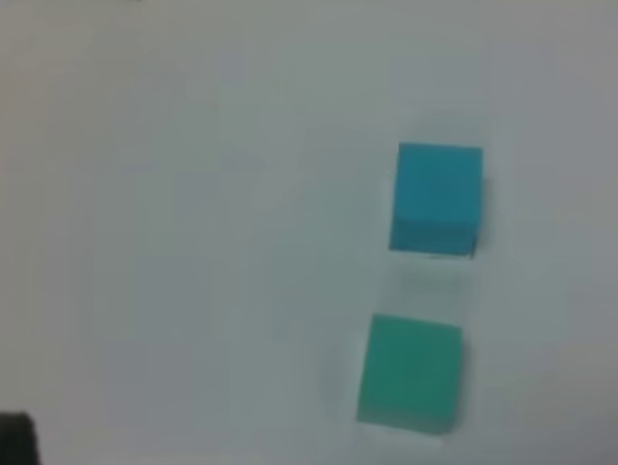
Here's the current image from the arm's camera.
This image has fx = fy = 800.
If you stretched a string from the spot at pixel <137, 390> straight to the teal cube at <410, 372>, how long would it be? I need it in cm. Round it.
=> 12cm
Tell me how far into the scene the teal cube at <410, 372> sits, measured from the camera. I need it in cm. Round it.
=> 32cm
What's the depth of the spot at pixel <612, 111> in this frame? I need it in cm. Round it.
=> 41cm
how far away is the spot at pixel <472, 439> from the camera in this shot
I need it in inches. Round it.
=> 13in
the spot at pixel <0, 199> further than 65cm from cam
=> no
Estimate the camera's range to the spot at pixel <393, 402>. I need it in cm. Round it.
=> 32cm
